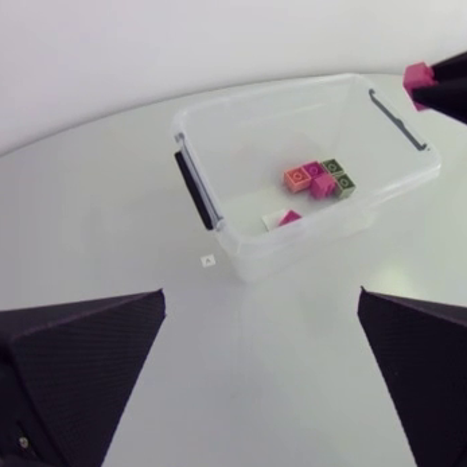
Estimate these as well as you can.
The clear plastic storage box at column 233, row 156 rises 0.177 m from the table.
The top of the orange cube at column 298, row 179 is 0.026 m above the table.
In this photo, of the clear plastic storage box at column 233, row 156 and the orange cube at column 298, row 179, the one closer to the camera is the clear plastic storage box.
